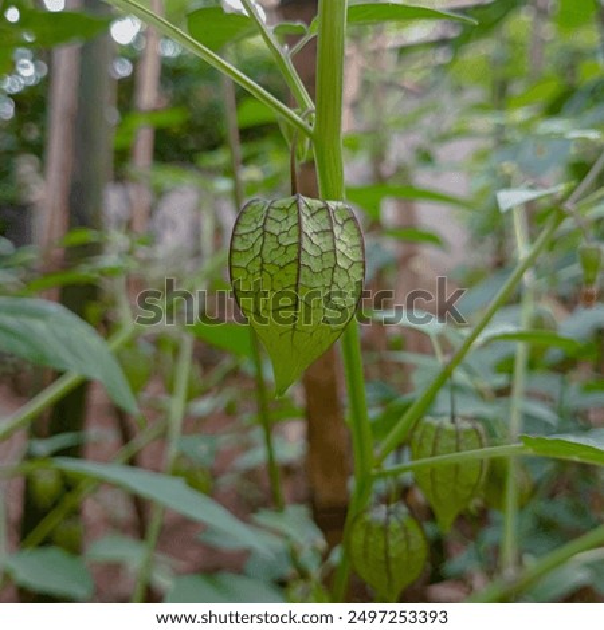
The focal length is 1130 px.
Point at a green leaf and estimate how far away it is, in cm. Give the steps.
Position in the image: (165, 495)
Endpoints: (58, 457), (267, 551)
Span in pixels = sqrt((267 - 58)^2 + (551 - 457)^2) = 229 px
True span: about 4.5 cm
Depth = focal length * true span / span in pixels = 1130 * 4.5 / 229 = 22.2 cm
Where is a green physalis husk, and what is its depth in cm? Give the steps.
Position in the image: (297, 278)
Endpoints: (281, 393), (297, 195)
Span in pixels = sqrt((297 - 281)^2 + (393 - 195)^2) = 199 px
True span: about 3.2 cm
Depth = focal length * true span / span in pixels = 1130 * 3.2 / 199 = 18.2 cm
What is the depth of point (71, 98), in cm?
32.6
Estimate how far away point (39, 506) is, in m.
0.32
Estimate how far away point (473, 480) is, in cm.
23.1
